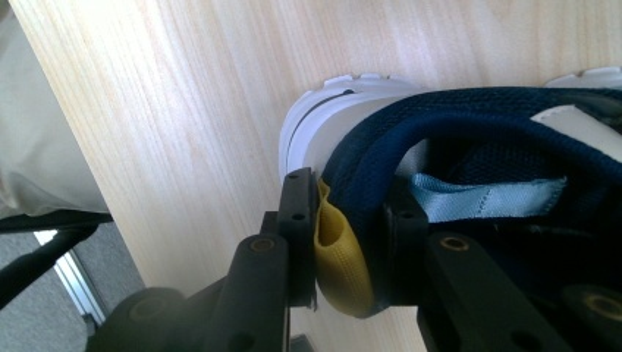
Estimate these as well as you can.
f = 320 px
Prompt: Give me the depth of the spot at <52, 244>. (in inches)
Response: Roughly 17.4in

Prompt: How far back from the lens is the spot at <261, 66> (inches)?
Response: Roughly 6.5in

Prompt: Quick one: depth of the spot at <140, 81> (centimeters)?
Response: Roughly 17.6cm

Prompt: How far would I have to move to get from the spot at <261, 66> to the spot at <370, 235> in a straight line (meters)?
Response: Roughly 0.116m

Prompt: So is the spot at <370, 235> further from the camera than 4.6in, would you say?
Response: No

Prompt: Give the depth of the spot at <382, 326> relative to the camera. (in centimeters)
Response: Roughly 20.1cm

